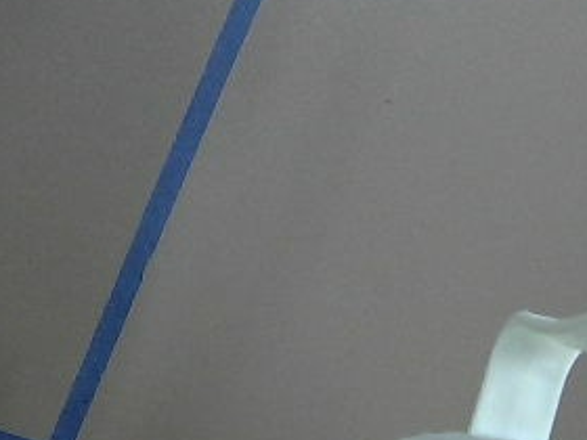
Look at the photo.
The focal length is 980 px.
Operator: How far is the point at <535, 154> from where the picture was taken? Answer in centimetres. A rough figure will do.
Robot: Approximately 44 centimetres.
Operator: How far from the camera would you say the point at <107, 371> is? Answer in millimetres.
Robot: Approximately 379 millimetres.
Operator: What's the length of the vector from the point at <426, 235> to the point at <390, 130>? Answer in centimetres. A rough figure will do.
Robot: They're about 5 centimetres apart.
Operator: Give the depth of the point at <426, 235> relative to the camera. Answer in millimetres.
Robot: Looks like 426 millimetres.
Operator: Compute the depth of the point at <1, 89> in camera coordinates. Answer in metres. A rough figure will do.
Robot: The depth is 0.35 metres.
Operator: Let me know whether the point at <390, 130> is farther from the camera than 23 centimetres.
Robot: yes
